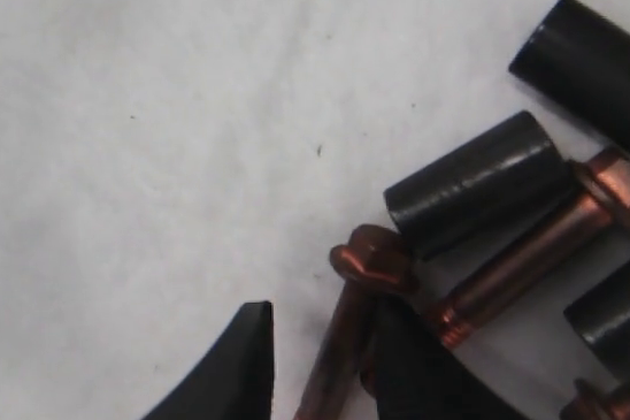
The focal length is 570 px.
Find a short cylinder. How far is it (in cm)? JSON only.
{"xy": [511, 169], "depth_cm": 11.0}
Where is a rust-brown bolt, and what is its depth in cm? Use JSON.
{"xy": [375, 261], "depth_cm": 11.5}
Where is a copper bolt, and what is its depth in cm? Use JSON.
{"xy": [620, 195], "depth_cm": 10.5}
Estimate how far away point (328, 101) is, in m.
0.129
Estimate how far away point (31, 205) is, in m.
0.150
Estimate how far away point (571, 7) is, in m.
0.107
